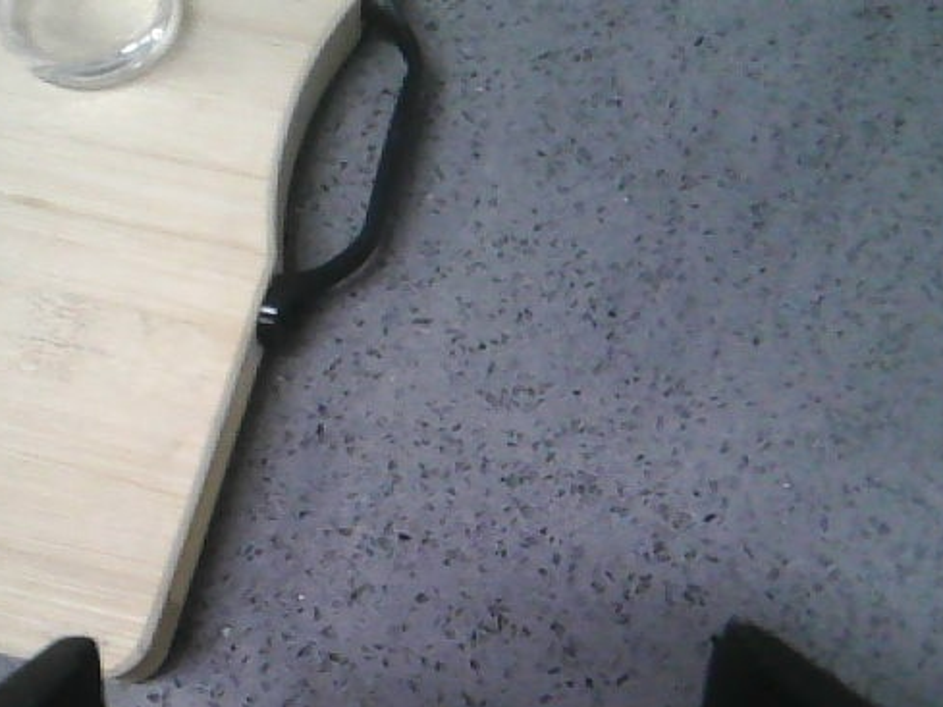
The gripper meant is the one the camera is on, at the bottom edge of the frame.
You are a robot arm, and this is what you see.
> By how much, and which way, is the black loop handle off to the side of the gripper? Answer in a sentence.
It's 2.8 cm left.
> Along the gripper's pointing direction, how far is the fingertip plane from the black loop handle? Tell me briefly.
About 12.0 cm, forward only.
